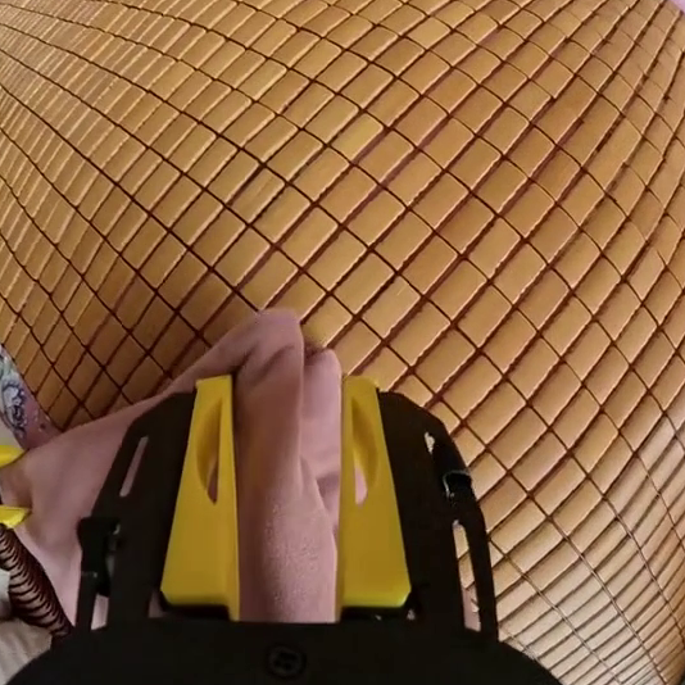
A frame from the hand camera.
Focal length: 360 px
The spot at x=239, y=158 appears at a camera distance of 0.242 m.
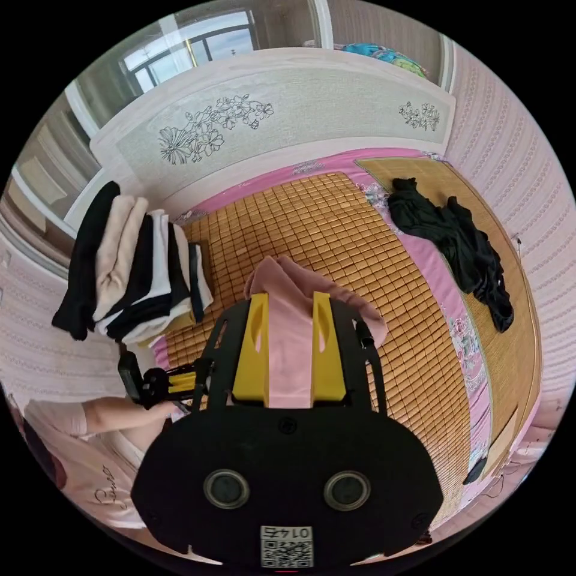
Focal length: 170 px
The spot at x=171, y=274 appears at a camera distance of 0.305 m.
